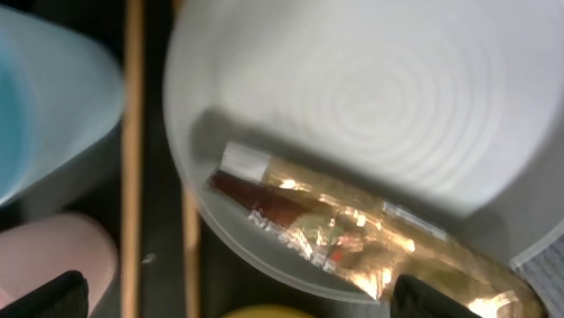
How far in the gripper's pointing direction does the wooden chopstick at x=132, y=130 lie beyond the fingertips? approximately 11.4 cm
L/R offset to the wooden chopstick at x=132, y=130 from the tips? left by 5.8 cm
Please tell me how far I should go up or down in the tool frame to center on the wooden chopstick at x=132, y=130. up by 0.3 cm
